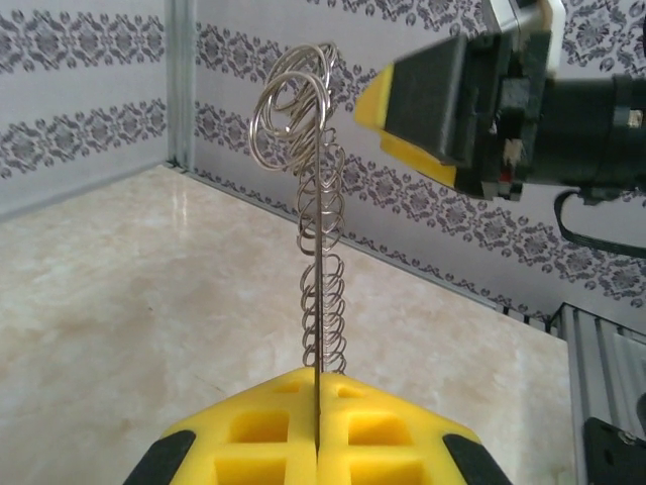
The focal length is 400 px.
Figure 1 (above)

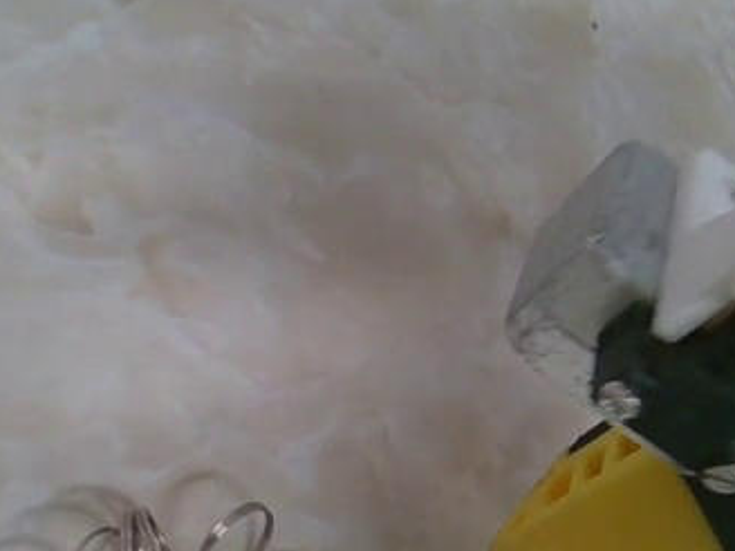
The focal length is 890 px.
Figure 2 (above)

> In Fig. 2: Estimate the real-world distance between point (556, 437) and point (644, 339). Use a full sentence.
Point (644, 339) lies at a distance from point (556, 437) of about 17.0 cm.
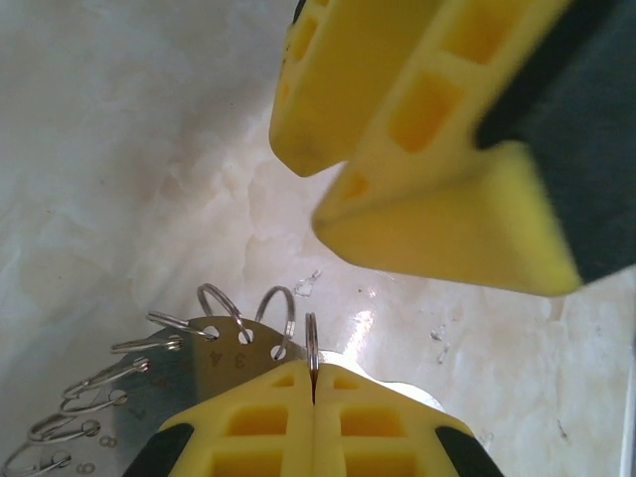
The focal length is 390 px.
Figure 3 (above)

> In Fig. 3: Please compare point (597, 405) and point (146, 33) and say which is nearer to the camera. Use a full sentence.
Of point (597, 405) and point (146, 33), the shallower in depth is point (146, 33).
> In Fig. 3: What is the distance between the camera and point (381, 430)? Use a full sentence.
The distance from the camera to point (381, 430) is 7.2 cm.
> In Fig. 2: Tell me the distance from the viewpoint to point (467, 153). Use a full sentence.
The distance from the camera to point (467, 153) comes out to 31.6 cm.
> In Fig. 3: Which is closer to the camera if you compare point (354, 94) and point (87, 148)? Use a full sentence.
Between point (354, 94) and point (87, 148), the one closer to the camera is point (354, 94).
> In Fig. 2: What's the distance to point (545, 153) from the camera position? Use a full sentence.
By my estimate, point (545, 153) is 34.5 cm from the camera.
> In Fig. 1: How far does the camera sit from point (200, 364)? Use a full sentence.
The camera is separated from point (200, 364) by 39.0 cm.
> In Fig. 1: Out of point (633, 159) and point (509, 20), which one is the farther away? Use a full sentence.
Looking at point (633, 159) and point (509, 20), the one further back is point (509, 20).
